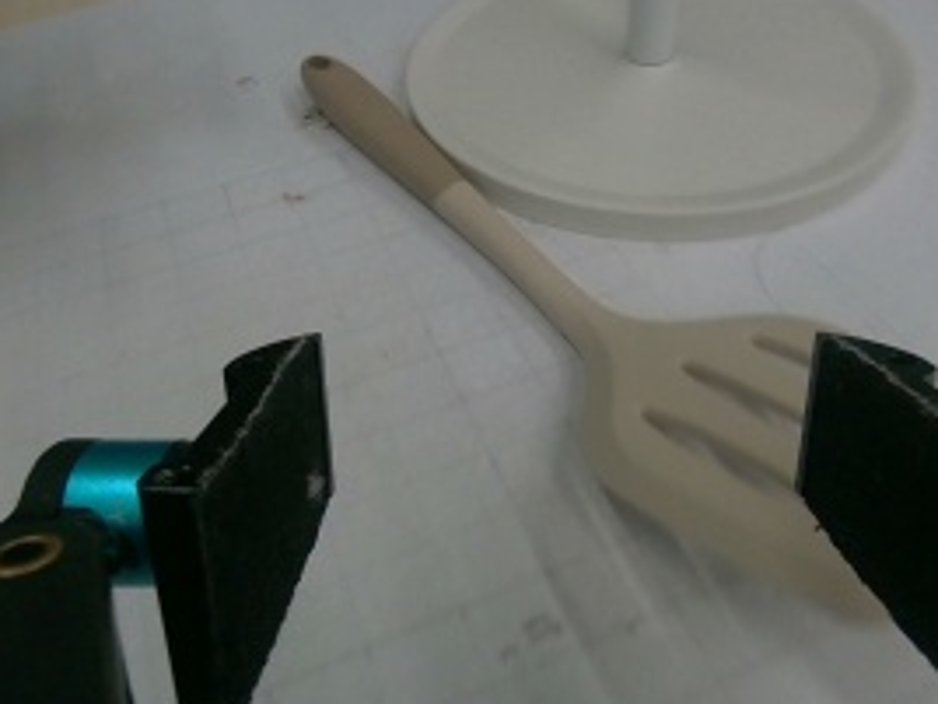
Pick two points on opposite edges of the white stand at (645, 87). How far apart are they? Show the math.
True size ≈ 19.8 cm
Endpoints: (407, 87), (911, 87)
Size in pixels = 911 - 407 = 504 px
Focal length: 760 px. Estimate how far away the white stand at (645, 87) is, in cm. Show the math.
Depth = focal length · true size / size in pixels = 760 · 19.8 / 504 = 29.9 cm
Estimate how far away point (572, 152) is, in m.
0.279
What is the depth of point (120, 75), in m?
0.366
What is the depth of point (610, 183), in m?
0.265
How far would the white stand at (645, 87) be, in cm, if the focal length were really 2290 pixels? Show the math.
Depth = focal length · true size / size in pixels = 2290 · 19.8 / 504 = 90.0 cm
